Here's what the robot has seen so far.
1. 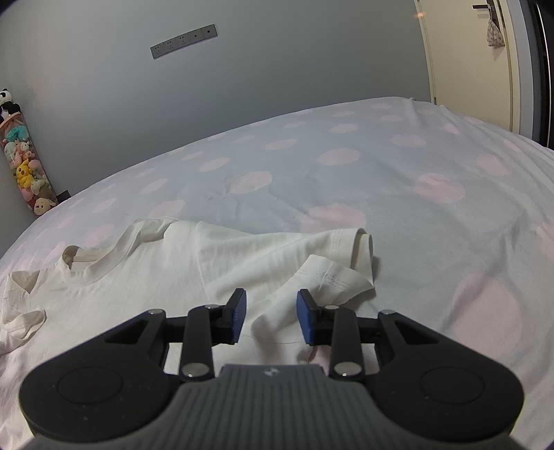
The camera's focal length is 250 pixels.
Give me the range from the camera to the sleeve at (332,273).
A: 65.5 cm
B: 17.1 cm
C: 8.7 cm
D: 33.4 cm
B
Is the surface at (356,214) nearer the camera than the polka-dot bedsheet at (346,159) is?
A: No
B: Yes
B
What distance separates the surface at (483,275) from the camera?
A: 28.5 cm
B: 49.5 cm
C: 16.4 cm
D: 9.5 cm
C
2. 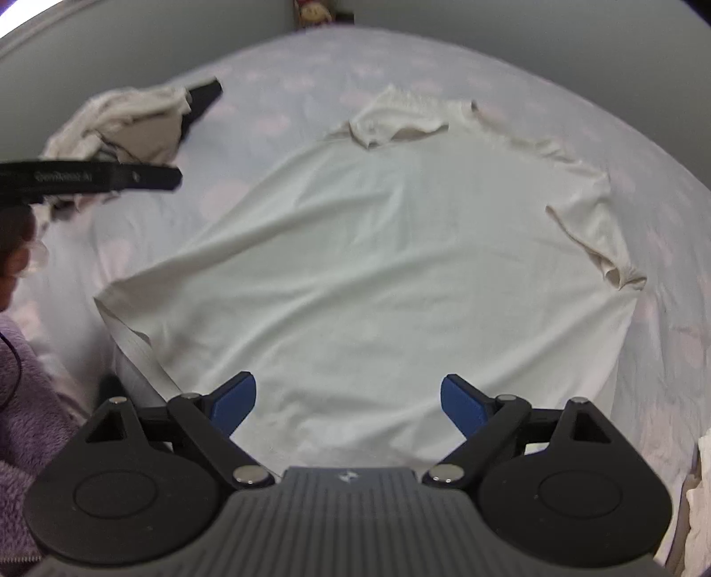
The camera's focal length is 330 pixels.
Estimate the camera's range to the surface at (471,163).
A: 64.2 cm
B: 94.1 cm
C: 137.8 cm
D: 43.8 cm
D
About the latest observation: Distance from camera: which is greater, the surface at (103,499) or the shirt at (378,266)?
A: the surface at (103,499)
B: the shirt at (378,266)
B
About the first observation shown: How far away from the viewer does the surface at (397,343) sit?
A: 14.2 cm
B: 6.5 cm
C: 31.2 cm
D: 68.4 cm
B
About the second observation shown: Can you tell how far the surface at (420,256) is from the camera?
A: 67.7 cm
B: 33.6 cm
B
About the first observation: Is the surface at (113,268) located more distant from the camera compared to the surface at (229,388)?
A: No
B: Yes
B
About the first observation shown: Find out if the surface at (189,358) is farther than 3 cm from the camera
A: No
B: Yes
B
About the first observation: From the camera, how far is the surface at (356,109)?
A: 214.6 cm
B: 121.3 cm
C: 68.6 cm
C
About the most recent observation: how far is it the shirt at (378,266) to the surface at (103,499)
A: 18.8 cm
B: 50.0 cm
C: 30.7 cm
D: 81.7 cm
C
